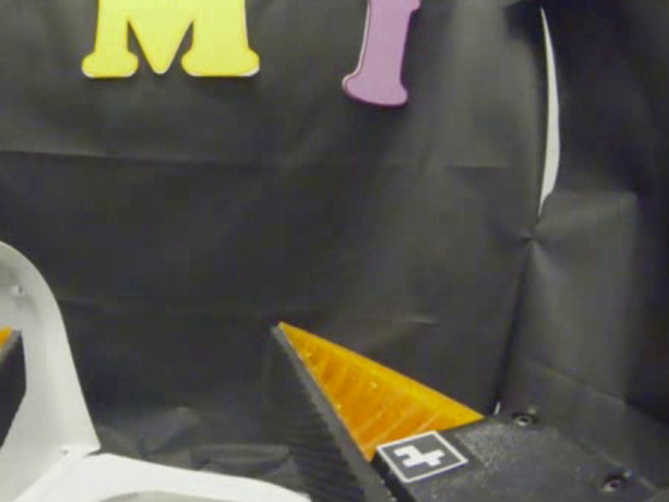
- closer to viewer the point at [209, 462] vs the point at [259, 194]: the point at [259, 194]
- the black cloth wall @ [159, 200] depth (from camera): 99.1 cm
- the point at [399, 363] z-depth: 114.2 cm
